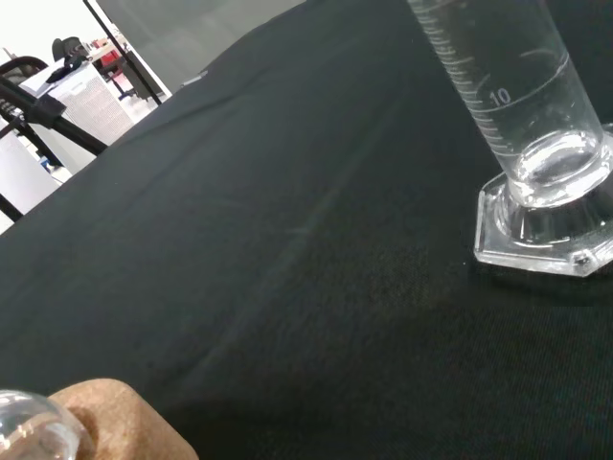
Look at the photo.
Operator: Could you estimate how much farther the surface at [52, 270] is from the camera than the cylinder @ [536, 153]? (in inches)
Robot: ~10.1 in
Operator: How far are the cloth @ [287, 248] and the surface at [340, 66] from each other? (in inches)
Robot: ~9.8 in
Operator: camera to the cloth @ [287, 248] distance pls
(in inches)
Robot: ~10.0 in
